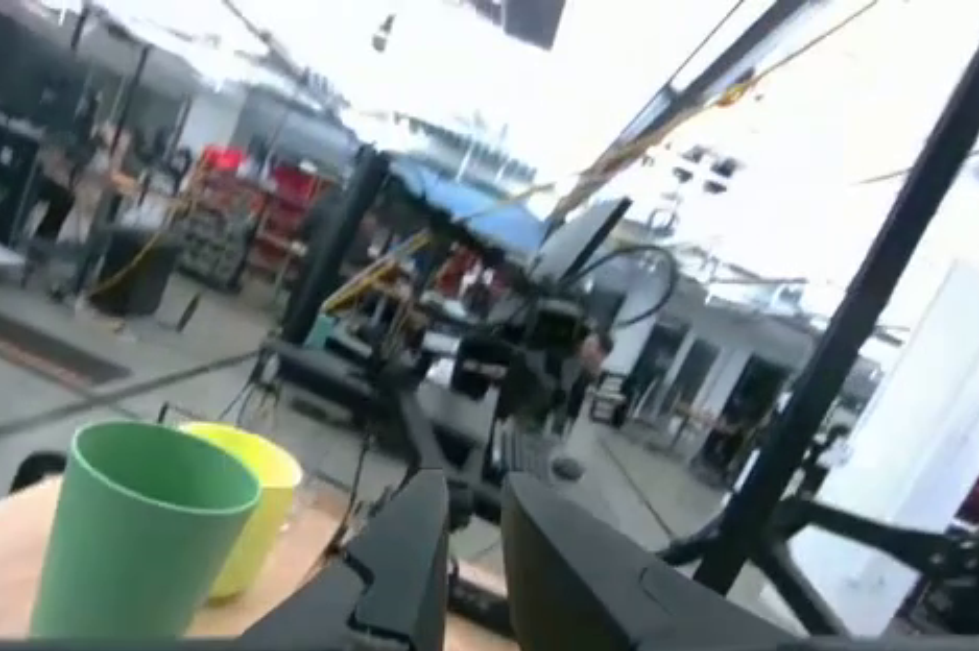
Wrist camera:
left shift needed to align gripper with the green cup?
Yes
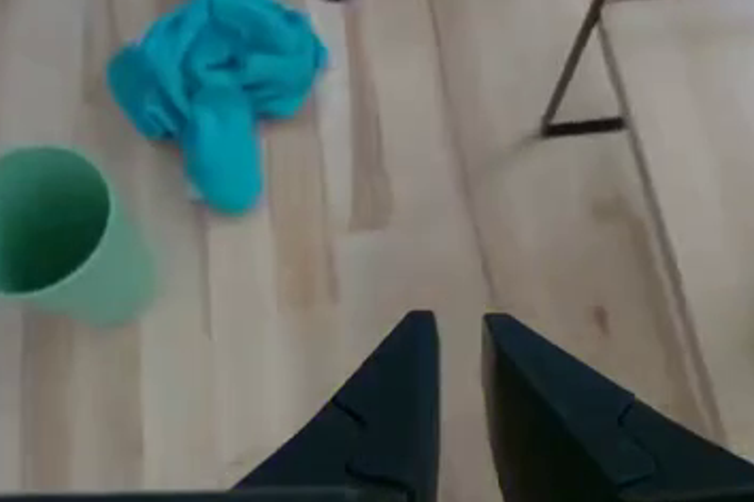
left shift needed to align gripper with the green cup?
Yes
